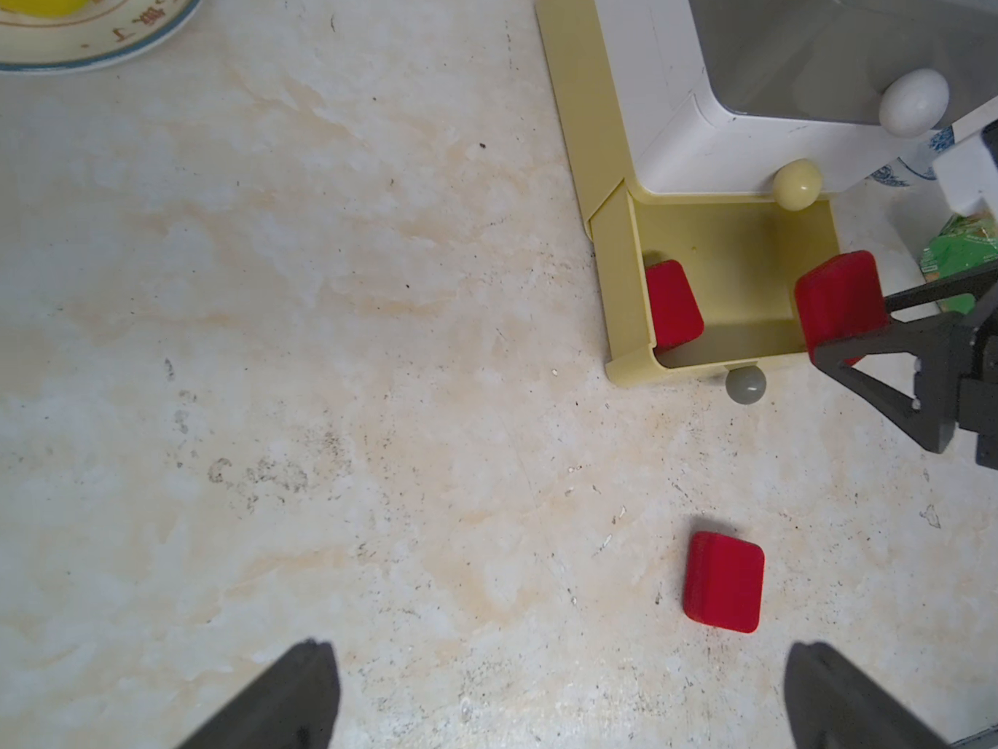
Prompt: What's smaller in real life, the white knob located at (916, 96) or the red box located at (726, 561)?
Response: The white knob

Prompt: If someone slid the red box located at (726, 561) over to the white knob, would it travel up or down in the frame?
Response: Up

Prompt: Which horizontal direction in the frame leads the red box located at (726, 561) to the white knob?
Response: Right

